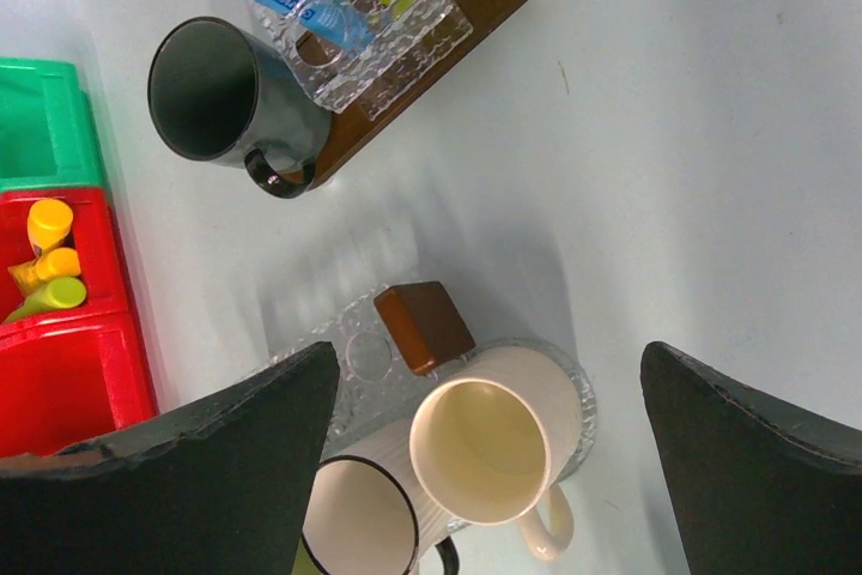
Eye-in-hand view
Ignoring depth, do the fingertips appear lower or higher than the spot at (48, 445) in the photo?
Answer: Higher.
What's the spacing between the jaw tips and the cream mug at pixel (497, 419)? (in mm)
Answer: ~255mm.
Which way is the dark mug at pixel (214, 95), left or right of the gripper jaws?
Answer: Left.
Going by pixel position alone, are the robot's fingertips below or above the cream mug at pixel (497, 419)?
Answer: Above.
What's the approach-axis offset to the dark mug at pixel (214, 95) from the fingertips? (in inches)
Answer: ~10.4in.
